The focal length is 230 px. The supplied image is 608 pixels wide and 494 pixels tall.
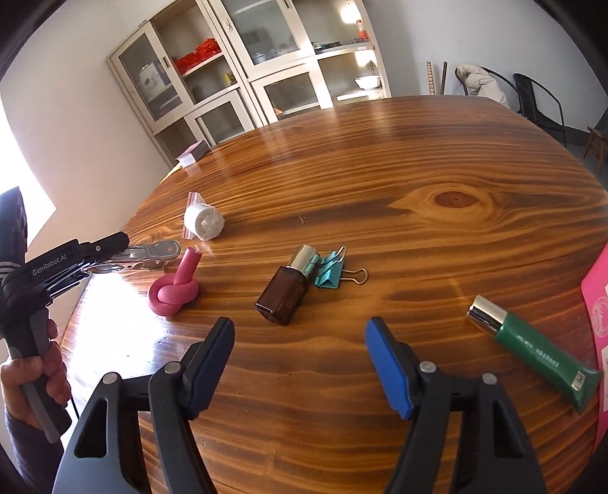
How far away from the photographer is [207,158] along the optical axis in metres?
0.539

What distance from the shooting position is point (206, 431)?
118mm

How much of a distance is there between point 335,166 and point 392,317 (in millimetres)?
209

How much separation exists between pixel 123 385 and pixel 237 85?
1.558m

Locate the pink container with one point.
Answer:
[598,304]

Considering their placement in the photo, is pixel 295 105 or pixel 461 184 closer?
pixel 461 184

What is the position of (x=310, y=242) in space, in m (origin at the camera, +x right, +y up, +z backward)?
(0.010, 0.015, -0.203)

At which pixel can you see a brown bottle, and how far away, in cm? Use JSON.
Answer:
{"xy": [285, 294], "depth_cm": 15.3}

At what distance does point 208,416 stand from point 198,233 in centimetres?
18.6

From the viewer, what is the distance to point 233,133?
1449 mm

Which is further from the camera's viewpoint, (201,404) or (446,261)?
(446,261)

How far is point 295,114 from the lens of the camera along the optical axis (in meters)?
1.326

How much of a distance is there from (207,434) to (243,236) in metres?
0.190

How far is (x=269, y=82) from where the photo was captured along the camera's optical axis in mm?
1098

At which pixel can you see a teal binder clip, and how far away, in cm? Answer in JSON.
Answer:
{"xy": [330, 269], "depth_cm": 16.1}

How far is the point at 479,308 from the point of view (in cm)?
10.0

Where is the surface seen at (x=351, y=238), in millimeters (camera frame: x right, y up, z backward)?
(43, 17, -190)

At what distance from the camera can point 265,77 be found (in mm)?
1073

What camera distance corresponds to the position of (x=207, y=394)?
75mm

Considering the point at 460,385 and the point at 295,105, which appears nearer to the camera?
the point at 460,385

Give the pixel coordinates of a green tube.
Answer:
(532, 349)
